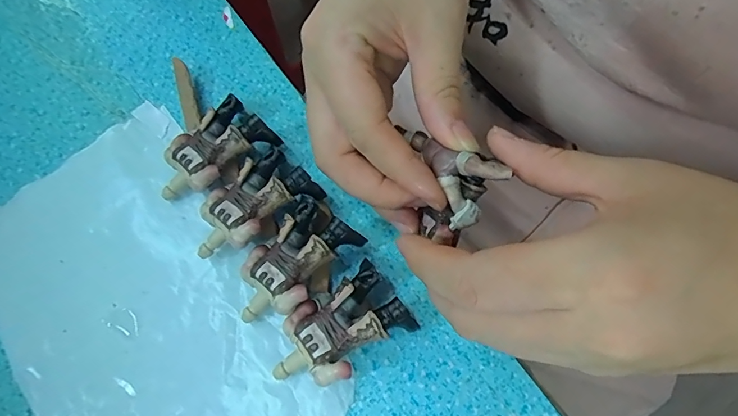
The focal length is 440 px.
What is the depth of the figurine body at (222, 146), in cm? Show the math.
Edge pixels: (161, 194), (272, 130)
True size ~ 6.3 cm
Size in the image = sqrt((272 - 161)**2 + (194 - 130)**2) = 128 px
Depth = focal length * true size / size in the image = 440 * 6.3 / 128 = 21.7 cm
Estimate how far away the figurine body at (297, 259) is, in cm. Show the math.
Edge pixels: (333, 216), (252, 321)
True size ~ 5.9 cm
Size in the image = sqrt((333 - 252)**2 + (321 - 216)**2) = 133 px
Depth = focal length * true size / size in the image = 440 * 5.9 / 133 = 19.5 cm
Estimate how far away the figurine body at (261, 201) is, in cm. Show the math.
Edge pixels: (198, 254), (317, 184)
True size ~ 6.5 cm
Size in the image = sqrt((317 - 198)**2 + (254 - 184)**2) = 138 px
Depth = focal length * true size / size in the image = 440 * 6.5 / 138 = 20.7 cm
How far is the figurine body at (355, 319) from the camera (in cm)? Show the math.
Edge pixels: (278, 379), (388, 280)
True size ~ 6.3 cm
Size in the image = sqrt((388 - 278)**2 + (379 - 280)**2) = 148 px
Depth = focal length * true size / size in the image = 440 * 6.3 / 148 = 18.7 cm
